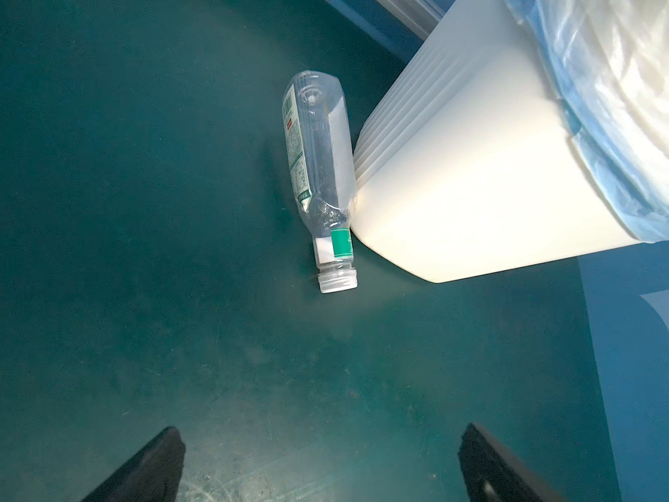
1. Find the distance between the surface at 374,166 and the camera. Report lengths in meters. A rough figure will do.
0.30m
2. Distance of the surface at 348,238 from the lens? Report lengths in meters. A rough figure will do.
0.29m
3. When you look at this picture and think about how far things are from the camera, which would you say is nearer, the surface at 120,144 or the surface at 580,157?
The surface at 580,157
4. Between the surface at 126,154 and the surface at 436,344, which is at greater depth?
The surface at 436,344
5. Camera-to-surface at 54,320 range? Report lengths in meters. A rough figure will do.
0.19m
6. If you measured straight from the surface at 54,320 to the surface at 120,144 with a ruler, what would you get? Report lengths in meters. A rough figure will do.
0.14m
